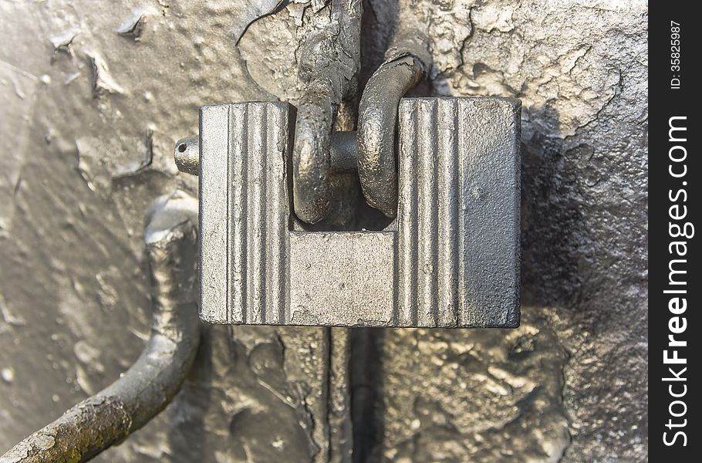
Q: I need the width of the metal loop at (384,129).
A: Edge to edge, the metal loop at (384,129) spans 1.0 cm.
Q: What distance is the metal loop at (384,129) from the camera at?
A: The metal loop at (384,129) sits 26.5 cm from the camera.
